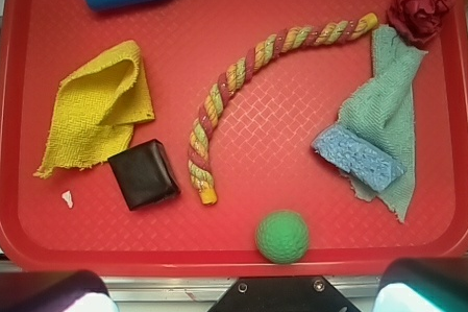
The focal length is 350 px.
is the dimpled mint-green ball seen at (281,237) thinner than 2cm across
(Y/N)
N
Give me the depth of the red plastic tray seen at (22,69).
29.9cm
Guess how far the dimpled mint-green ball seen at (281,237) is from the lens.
24.9cm
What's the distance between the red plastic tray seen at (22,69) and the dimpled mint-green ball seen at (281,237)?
26.8cm
